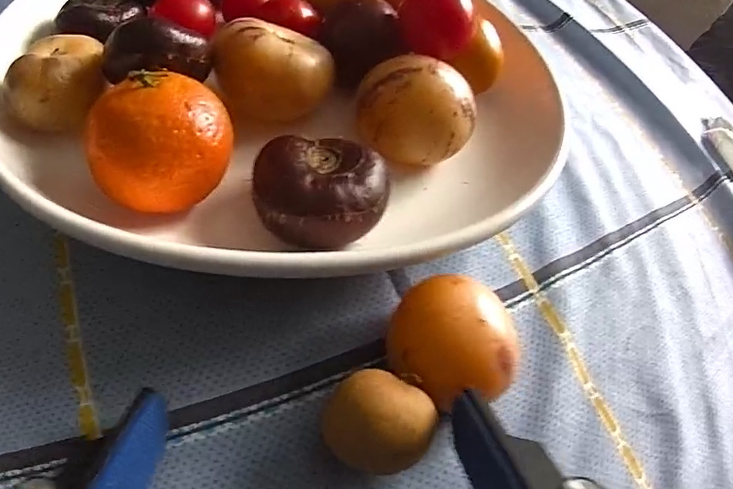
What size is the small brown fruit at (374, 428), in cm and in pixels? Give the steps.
True size: about 2.5 cm
Edge pixels: (351, 468), (403, 381)
Size in the image = sqrt((403 - 351)^2 + (468 - 381)^2) = 101 px
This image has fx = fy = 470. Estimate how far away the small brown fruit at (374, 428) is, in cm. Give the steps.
Depth = focal length * true size / size in the image = 470 * 2.5 / 101 = 11.6 cm
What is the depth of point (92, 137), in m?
0.122
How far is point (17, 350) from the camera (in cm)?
12.8
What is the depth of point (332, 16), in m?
0.172
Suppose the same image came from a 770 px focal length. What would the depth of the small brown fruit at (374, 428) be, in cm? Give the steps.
Depth = focal length * true size / size in the image = 770 * 2.5 / 101 = 19.1 cm
